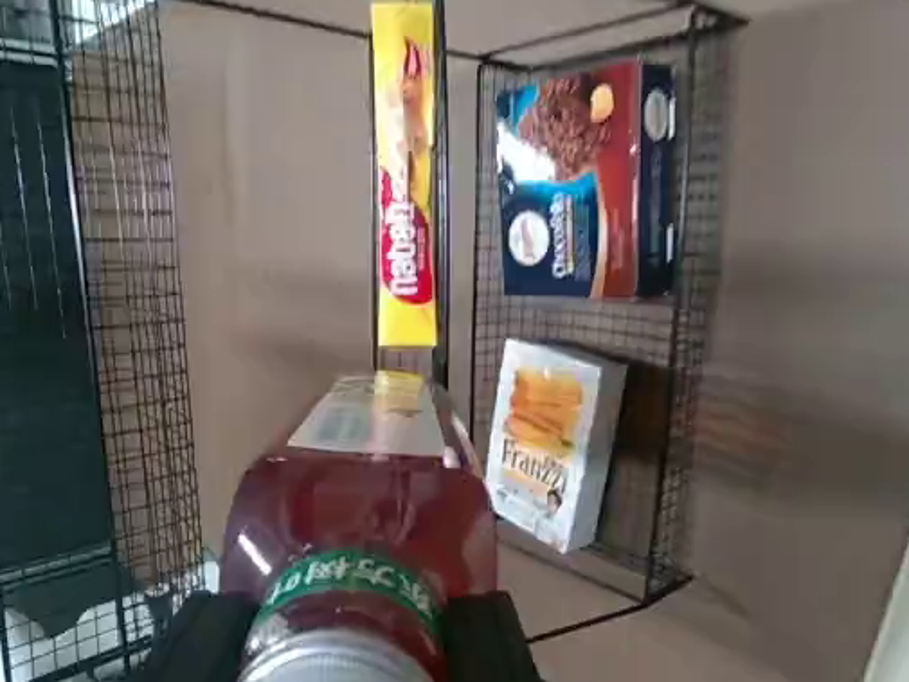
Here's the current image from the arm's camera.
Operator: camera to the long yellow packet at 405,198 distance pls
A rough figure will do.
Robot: 40 cm.
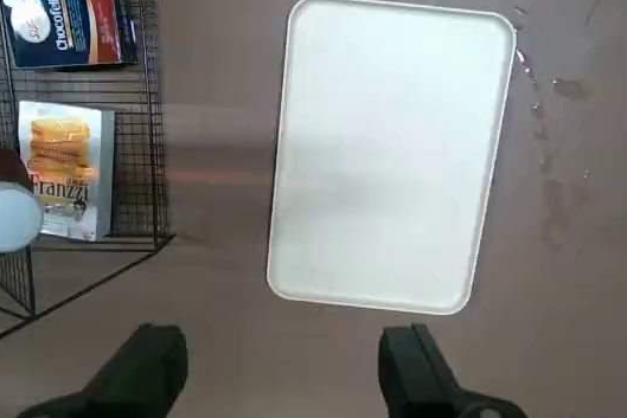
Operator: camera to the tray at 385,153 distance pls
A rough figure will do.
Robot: 57 cm.
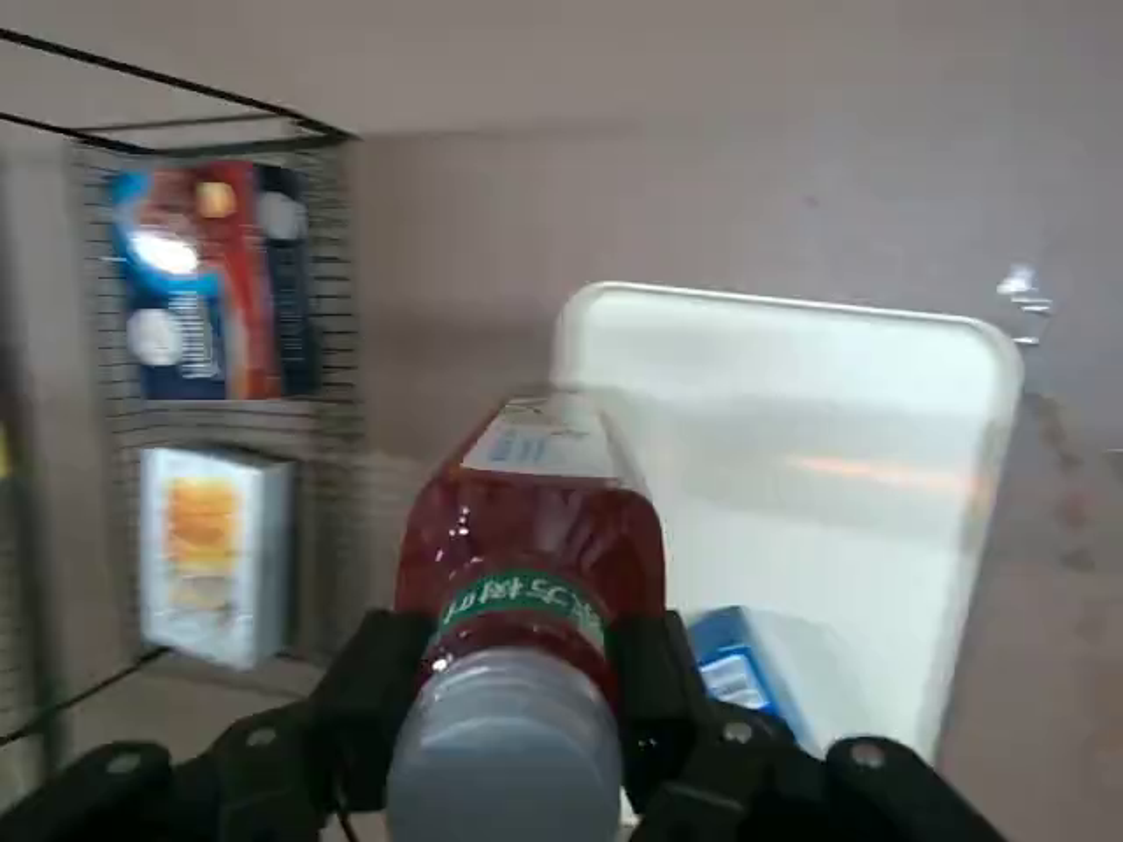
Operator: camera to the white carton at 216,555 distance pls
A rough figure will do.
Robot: 50 cm.
